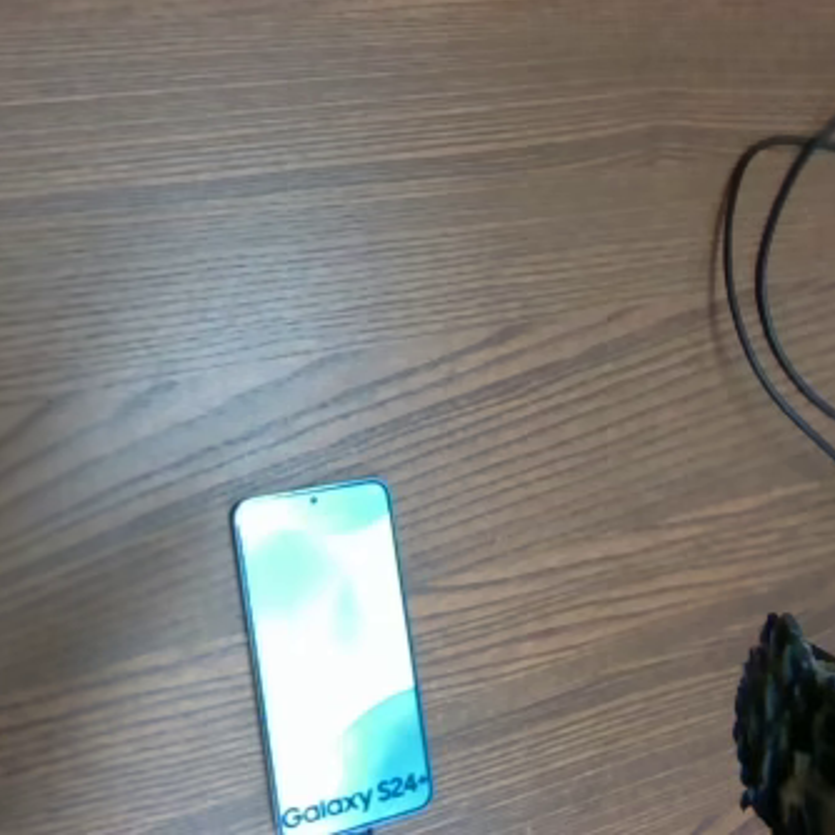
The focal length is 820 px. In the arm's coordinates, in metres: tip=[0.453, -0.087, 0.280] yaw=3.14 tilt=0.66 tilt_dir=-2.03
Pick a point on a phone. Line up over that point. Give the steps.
Phone: pixel (313, 536)
Where the gripper would land: (160, 534)
Error right in the image ≈ 0.069 m
Error up in the image ≈ -0.001 m
Image right, in the arm's axes = (cos(yaw), sin(yaw)) = (cos(3.14), sin(3.14)) = (-1.000, 0.002)
Image up, in the arm's axes = (-sin(yaw), cos(yaw)) = (-0.002, -1.000)
Move = error right × image right + error up × image up = 0.069 × (-1.000, 0.002) + (-0.001) × (-0.002, -1.000) = (-0.069, 0.001) m
New position = tip + move = (0.453, -0.087) + (-0.069, 0.001) = (0.384, -0.086) m
Distance to move = √((-0.069)² + 0.001²) = 0.069 m
Lined up already (within 0.02 m)? 0.069 ≥ 0.02, so no
